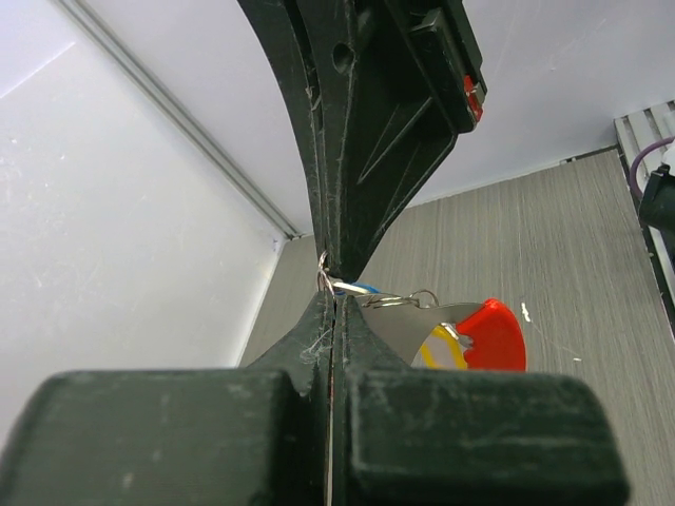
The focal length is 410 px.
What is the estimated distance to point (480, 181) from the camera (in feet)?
2.550

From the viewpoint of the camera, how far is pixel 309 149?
154 mm

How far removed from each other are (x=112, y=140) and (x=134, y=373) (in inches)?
32.54

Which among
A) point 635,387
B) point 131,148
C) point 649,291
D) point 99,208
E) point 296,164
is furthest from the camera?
point 296,164

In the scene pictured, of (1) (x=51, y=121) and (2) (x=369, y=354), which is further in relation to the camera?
(1) (x=51, y=121)

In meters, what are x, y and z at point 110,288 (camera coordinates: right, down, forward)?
(-0.379, 0.055, 0.683)

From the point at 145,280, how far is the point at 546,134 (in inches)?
29.76

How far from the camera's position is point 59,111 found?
67.0 cm

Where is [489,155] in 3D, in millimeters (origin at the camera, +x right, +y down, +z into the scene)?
(287, -188, 775)

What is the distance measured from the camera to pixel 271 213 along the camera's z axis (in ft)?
3.326

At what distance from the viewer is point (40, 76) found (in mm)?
657

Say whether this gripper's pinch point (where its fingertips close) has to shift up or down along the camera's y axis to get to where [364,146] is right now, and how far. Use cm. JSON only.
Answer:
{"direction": "up", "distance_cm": 5.7}

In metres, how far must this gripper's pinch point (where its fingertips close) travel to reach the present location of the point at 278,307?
0.746

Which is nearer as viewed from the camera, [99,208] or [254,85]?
[99,208]

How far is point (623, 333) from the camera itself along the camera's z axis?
47.3cm

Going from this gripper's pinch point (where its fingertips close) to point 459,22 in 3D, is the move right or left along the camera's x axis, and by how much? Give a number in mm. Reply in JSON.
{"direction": "right", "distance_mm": 47}

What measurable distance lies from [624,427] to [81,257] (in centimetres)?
76.3

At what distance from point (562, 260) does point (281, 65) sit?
0.546 meters

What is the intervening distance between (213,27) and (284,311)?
53.8 centimetres

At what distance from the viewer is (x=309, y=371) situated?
0.079m

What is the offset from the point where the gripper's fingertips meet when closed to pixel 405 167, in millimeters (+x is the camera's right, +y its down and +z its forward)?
(31, -54, 23)

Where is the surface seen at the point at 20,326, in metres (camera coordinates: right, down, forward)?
(-0.445, 0.100, 0.572)

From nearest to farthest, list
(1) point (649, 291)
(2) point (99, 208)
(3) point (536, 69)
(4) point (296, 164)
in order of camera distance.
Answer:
(1) point (649, 291) < (3) point (536, 69) < (2) point (99, 208) < (4) point (296, 164)

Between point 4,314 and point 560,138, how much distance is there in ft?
2.980

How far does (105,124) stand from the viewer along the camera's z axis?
0.730m

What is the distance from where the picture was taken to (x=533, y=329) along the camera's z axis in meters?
0.537

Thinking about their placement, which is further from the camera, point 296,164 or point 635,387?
point 296,164
